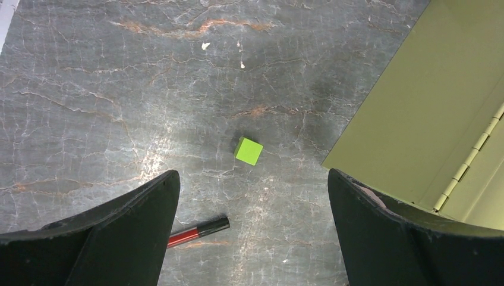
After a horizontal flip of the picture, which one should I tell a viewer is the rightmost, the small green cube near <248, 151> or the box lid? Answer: The small green cube.
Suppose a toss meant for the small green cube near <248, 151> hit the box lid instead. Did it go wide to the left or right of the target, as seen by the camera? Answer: Right.
